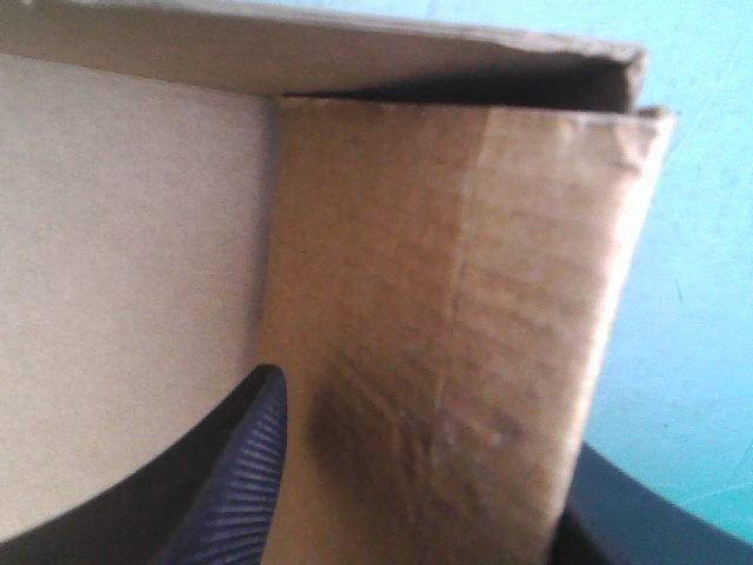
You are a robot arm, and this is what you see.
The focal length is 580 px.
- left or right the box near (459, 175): right
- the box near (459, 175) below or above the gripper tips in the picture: above
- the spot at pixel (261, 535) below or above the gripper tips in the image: below
